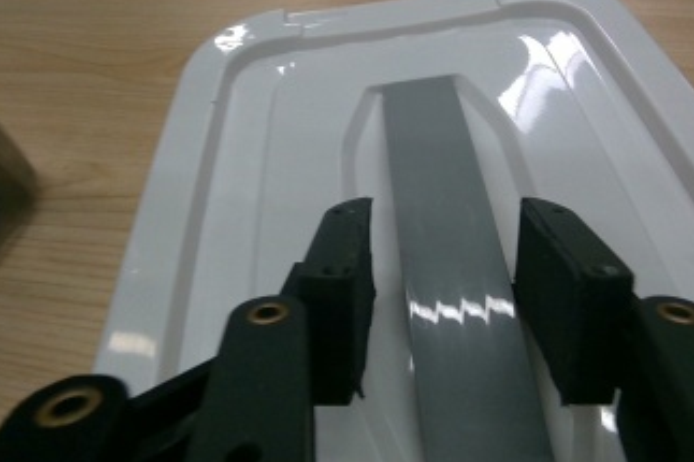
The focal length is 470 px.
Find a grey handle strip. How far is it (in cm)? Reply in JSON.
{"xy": [482, 417], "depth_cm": 8.2}
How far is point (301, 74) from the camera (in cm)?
18.4
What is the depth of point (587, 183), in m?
0.14
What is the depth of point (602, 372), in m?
0.07
